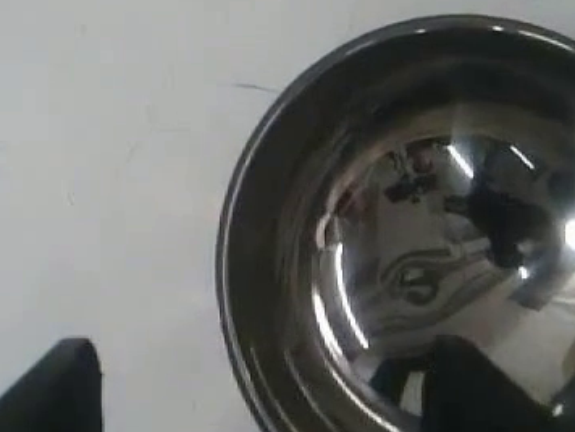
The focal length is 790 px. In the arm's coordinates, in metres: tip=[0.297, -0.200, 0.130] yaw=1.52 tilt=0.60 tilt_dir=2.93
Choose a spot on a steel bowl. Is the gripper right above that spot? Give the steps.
Steel bowl: pixel (474, 251)
Spot straight below the gripper: (232, 386)
Error right in the image ≈ 0.060 m
Error up in the image ≈ 0.032 m
Image right, in the arm's axes = (cos(yaw), sin(yaw)) = (cos(1.52), sin(1.52)) = (0.051, 0.999)
Image up, in the arm's axes = (-sin(yaw), cos(yaw)) = (-0.999, 0.051)
Move = error right * image right + error up * image up = 0.060 * (0.051, 0.999) + 0.032 * (-0.999, 0.051) = (-0.029, 0.062) m
Goal = tip + move = (0.297, -0.200) + (-0.029, 0.062) = (0.268, -0.138) m
Distance to move = sqrt((-0.029)^2 + 0.062^2) = 0.068 m
Lined up (within 0.02 m)? 0.068 >= 0.02, so no
